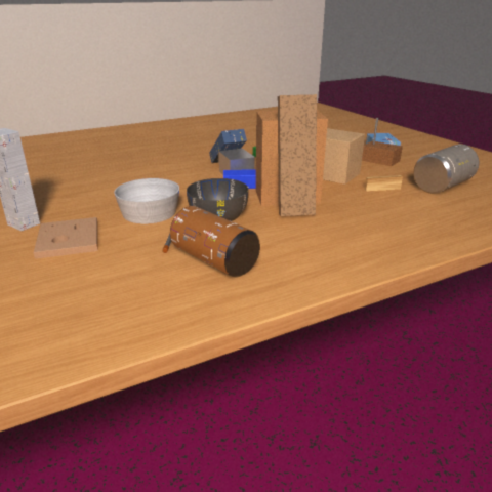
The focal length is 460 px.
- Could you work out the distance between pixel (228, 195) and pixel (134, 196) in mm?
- 169 millimetres
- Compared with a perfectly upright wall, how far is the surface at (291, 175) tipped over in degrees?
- 15°
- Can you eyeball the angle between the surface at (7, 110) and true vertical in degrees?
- 0°
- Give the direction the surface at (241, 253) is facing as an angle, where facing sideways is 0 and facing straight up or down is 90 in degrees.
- 0°
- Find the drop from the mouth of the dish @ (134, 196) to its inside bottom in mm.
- 40 millimetres
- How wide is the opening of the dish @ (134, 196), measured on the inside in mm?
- 107 millimetres
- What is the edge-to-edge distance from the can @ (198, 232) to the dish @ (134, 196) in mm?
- 91 millimetres
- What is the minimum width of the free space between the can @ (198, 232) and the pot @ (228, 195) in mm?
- 46 millimetres
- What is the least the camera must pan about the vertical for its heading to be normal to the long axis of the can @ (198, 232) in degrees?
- 44°
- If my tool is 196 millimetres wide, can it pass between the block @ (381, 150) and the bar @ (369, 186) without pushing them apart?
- No
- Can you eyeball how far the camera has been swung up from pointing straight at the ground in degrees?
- 62°
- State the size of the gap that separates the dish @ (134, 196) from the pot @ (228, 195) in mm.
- 14 millimetres
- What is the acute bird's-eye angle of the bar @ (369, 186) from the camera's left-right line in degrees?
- 9°
